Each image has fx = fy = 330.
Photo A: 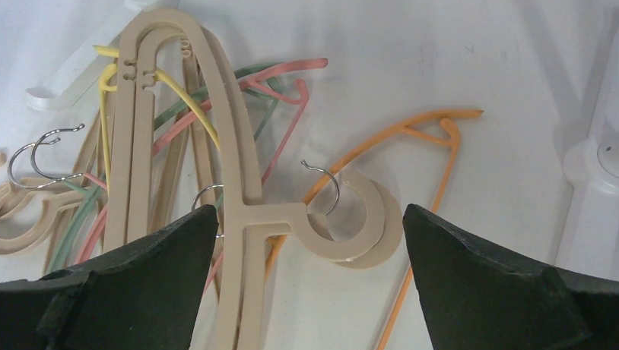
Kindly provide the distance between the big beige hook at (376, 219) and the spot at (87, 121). 323 mm
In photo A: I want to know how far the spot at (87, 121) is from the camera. 355 mm
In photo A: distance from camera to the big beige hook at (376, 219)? 292 mm
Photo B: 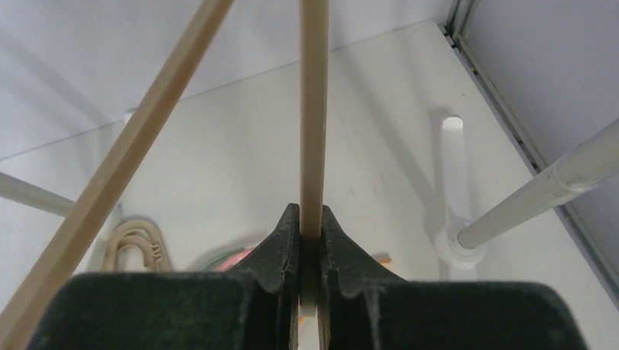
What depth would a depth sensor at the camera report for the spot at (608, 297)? 385 mm
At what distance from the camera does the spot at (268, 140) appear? 524 mm
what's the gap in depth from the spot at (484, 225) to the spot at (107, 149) 241 mm
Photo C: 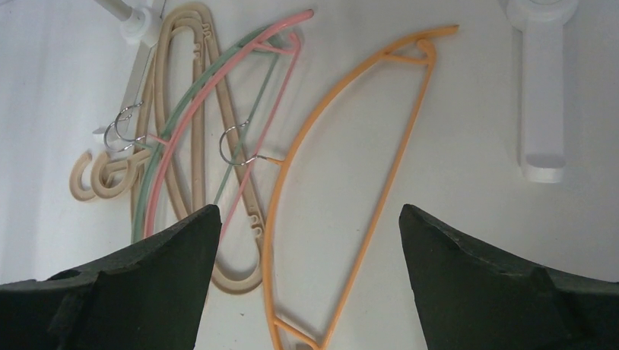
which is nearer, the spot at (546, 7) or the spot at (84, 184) the spot at (546, 7)
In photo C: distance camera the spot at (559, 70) 292 mm
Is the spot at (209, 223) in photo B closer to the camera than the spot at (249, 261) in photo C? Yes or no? no
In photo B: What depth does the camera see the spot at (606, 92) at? 368 mm
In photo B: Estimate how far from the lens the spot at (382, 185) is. 472 mm
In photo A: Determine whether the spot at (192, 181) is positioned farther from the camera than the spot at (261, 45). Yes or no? no
